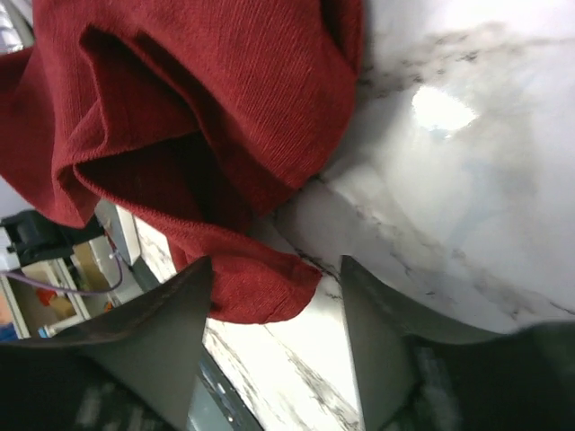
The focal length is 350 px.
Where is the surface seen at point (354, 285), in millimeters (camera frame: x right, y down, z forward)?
(20, 22, 111)

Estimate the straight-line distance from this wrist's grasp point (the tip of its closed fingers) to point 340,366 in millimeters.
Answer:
95

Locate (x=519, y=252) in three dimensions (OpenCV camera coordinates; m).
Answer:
(0.066, 0.010, 0.100)

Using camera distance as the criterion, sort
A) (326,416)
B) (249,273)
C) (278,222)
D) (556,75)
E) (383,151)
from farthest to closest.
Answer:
1. (326,416)
2. (278,222)
3. (249,273)
4. (383,151)
5. (556,75)

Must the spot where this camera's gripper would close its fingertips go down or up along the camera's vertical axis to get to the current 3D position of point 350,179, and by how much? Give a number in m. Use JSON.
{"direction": "up", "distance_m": 0.035}

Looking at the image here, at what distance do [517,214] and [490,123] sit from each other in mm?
26

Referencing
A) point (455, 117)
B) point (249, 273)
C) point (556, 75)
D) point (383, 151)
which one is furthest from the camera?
point (249, 273)

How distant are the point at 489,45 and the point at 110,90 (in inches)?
4.57

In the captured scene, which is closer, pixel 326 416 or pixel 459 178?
pixel 459 178

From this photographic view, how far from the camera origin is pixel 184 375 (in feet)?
0.339

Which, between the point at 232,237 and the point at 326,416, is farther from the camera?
the point at 326,416

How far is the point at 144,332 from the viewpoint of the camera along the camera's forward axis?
7.7cm

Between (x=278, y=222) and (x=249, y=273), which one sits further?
(x=278, y=222)

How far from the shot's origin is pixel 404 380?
62 millimetres

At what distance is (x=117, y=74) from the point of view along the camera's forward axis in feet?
0.405

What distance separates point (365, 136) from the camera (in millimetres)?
125

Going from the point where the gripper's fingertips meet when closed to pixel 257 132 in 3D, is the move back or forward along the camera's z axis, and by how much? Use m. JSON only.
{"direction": "back", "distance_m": 0.043}

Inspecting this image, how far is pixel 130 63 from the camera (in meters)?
0.127

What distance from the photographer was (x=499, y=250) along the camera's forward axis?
0.342ft

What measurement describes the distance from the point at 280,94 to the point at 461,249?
75 mm

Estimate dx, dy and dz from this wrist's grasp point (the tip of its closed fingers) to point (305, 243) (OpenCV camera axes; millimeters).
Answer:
(14, -6, 33)

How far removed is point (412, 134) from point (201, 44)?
68 mm

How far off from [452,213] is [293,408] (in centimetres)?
24.8

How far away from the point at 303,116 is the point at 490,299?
0.083 m

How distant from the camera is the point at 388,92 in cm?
11.1

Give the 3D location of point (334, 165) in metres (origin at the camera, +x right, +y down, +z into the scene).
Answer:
(0.018, -0.021, 0.143)

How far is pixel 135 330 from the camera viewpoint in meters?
0.075
